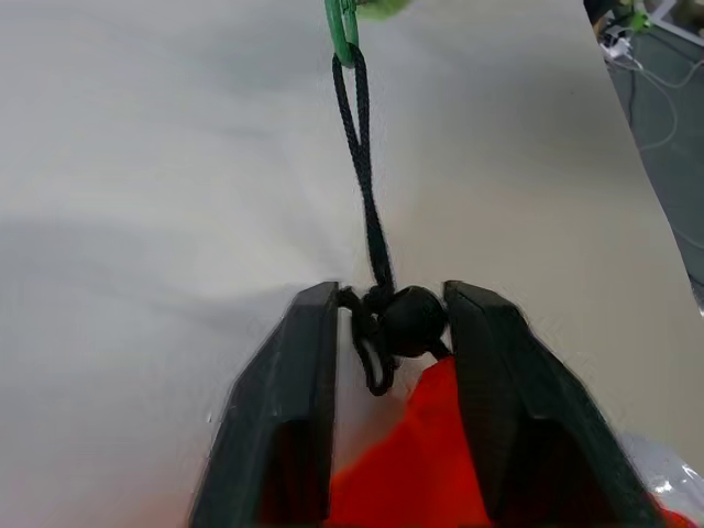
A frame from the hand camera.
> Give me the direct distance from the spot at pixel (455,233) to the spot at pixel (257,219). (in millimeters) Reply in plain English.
The segment joining the spot at pixel (455,233) and the spot at pixel (257,219) has a length of 61 mm.
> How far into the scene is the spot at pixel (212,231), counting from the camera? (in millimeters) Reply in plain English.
In camera coordinates, the spot at pixel (212,231) has a depth of 115 mm.
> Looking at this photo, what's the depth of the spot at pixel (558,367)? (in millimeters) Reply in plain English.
The distance from the camera to the spot at pixel (558,367) is 70 mm.
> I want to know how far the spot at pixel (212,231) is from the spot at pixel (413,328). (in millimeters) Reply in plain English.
Going straight from the spot at pixel (212,231) to the spot at pixel (413,328) covers 58 mm.
